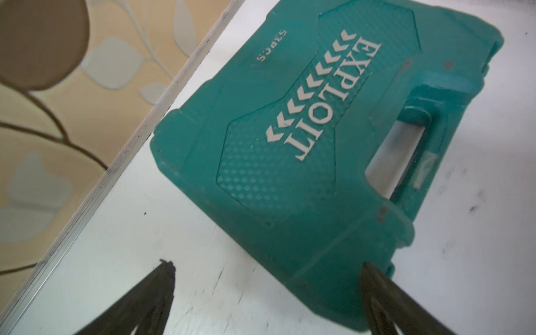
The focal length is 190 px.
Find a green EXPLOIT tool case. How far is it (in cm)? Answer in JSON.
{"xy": [267, 148], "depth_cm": 13.5}
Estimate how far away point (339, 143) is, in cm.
12.9
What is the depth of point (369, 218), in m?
0.11
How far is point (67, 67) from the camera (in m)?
0.19
